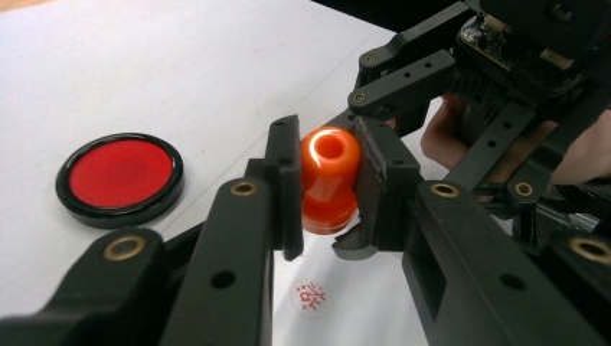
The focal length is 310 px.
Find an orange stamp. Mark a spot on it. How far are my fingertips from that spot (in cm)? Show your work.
Where the fingertips would meet: pixel (319, 159), depth ≈ 10.8 cm
Orange stamp: pixel (330, 179), depth ≈ 9.4 cm
Forward = object depth - fingertip depth = 9.4 - 10.8 = -1.4 cm
Right of the fingertips ≈ 0.3 cm
Down from the fingertips ≈ 0.7 cm
Straight-line distance = sqrt(forward^2 + right^2 + down^2) = sqrt((-1.4)^2 + 0.3^2 + 0.7^2) = 1.6 cm
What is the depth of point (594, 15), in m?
0.104
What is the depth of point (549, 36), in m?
0.119
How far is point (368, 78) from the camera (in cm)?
15.4
